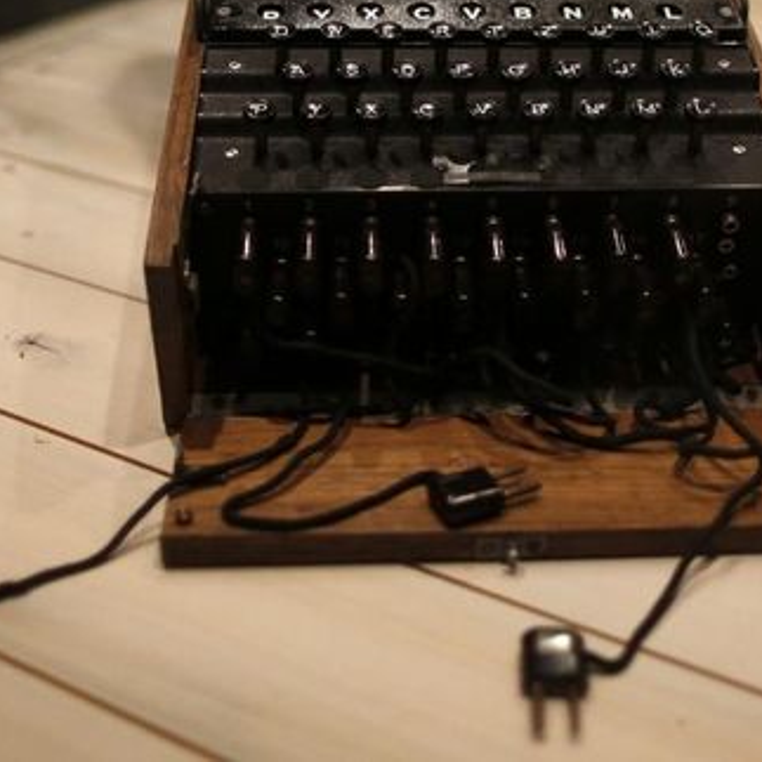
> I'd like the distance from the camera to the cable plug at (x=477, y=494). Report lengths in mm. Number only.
746
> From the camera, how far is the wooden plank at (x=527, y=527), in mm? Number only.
741
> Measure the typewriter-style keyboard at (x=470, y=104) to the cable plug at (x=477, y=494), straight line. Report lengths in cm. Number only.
17.2
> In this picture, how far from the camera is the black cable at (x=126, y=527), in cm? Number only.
75.1
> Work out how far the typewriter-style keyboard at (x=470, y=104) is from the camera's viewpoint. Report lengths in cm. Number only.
82.4
